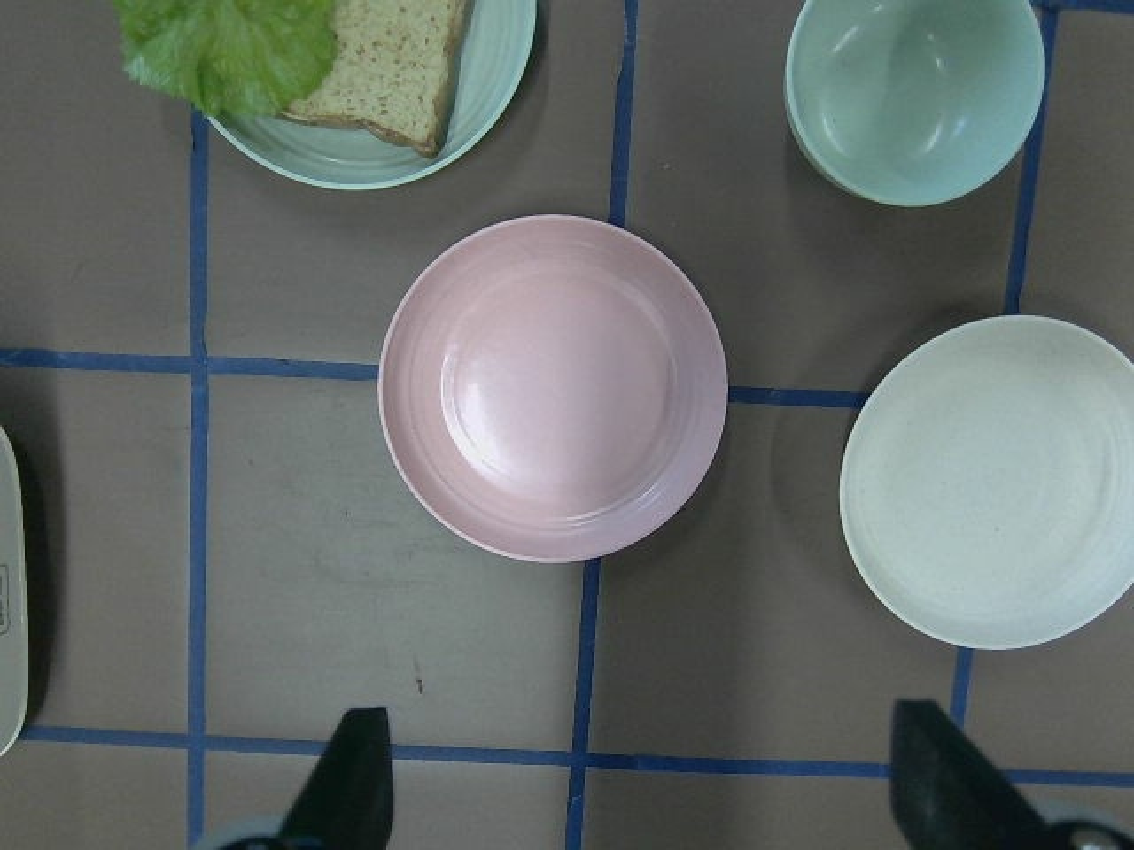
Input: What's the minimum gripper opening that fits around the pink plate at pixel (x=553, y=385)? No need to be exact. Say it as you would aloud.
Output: Eight inches.
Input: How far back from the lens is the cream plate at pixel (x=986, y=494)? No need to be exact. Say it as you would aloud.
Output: Twenty inches.
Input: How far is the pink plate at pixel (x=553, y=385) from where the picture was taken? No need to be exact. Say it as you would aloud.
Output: Nineteen inches.
